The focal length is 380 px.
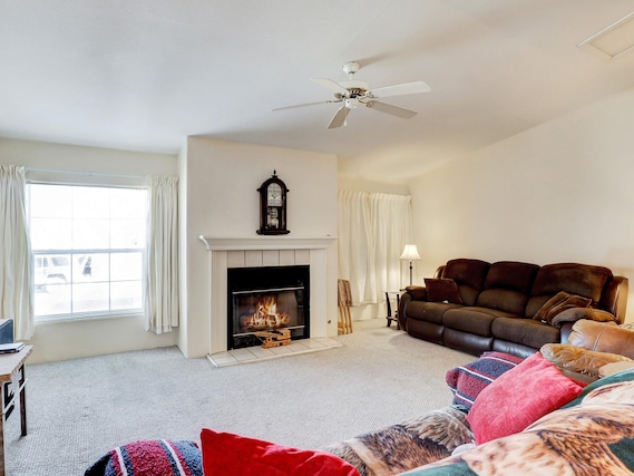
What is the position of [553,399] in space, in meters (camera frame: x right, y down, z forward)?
(0.77, 0.53, 1.23)

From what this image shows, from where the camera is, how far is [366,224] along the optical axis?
241 inches

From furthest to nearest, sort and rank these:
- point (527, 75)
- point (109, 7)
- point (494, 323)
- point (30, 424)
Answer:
point (494, 323), point (527, 75), point (30, 424), point (109, 7)

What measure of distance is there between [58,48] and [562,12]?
3.47 metres

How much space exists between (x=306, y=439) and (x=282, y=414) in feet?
1.40

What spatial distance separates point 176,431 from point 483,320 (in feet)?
10.8

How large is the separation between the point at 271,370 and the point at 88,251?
256 centimetres

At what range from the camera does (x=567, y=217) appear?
456 centimetres

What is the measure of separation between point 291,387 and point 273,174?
8.36ft

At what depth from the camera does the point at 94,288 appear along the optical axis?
4.46 metres

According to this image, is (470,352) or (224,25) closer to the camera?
(224,25)

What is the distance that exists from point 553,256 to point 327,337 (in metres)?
3.05

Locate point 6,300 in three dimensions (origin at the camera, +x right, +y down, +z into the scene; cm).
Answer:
(-322, 65, 393)

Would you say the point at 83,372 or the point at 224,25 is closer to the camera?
the point at 224,25

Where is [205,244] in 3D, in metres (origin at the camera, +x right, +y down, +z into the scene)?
(-1.28, 0.08, 4.37)

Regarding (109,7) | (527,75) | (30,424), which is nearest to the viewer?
(109,7)

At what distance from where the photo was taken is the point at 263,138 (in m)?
4.49

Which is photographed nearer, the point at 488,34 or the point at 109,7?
the point at 109,7

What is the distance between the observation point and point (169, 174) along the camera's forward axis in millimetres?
4833

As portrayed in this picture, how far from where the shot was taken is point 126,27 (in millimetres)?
2392

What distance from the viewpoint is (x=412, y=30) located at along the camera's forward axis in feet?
8.79

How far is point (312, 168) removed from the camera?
5067mm

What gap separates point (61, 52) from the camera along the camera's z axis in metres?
2.60
